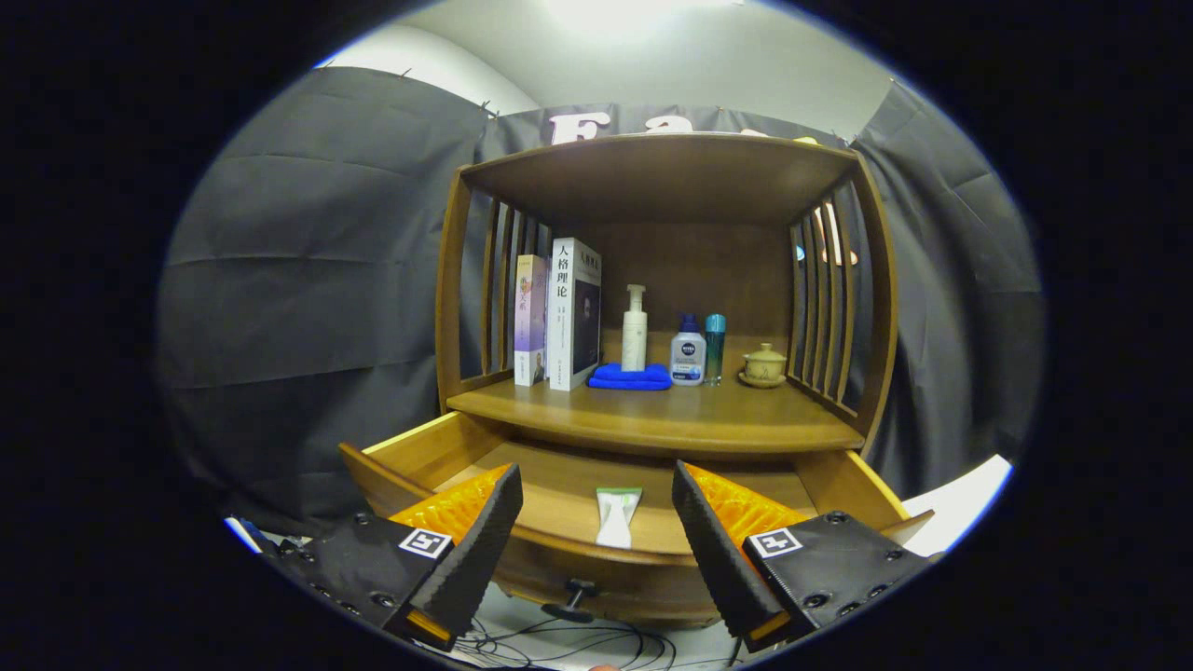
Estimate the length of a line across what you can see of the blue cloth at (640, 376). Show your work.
True span ≈ 12.7 cm
Edges: (591, 375), (669, 377)
Span in the image = √((669 - 591)² + (377 - 375)²) = 78 px
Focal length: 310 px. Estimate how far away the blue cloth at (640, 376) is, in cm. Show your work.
Depth = focal length · true span / span in the image = 310 · 12.7 / 78 = 50.5 cm
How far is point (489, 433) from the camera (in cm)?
43.0
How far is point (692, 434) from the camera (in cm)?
30.0
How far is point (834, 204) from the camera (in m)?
0.309
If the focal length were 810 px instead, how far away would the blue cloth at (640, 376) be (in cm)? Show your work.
Depth = focal length · true span / span in the image = 810 · 12.7 / 78 = 131.9 cm
